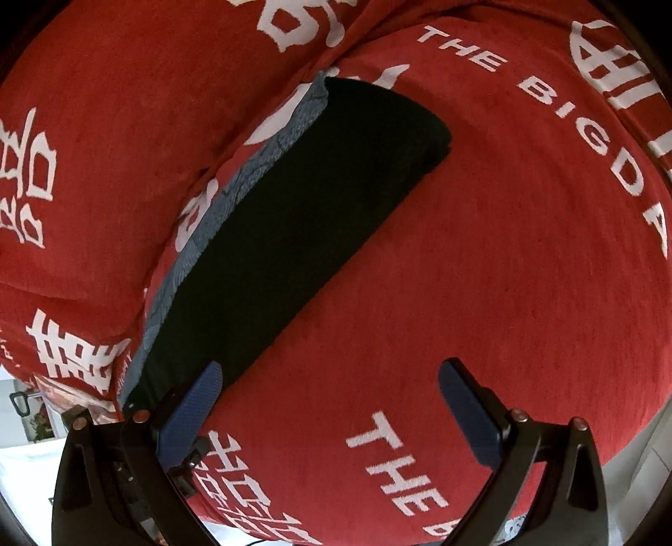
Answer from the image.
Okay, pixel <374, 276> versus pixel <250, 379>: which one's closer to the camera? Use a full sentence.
Depth-wise, of pixel <374, 276> and pixel <250, 379>, the nearer is pixel <374, 276>.
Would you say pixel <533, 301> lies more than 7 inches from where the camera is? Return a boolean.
False
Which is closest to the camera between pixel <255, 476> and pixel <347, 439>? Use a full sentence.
Of pixel <347, 439> and pixel <255, 476>, the one nearer the lens is pixel <347, 439>.
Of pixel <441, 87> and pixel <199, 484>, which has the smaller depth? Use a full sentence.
Looking at pixel <441, 87> and pixel <199, 484>, what sits nearer the lens is pixel <441, 87>.
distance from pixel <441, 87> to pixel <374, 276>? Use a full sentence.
The segment joining pixel <441, 87> and pixel <374, 276> has a length of 6.3 inches.
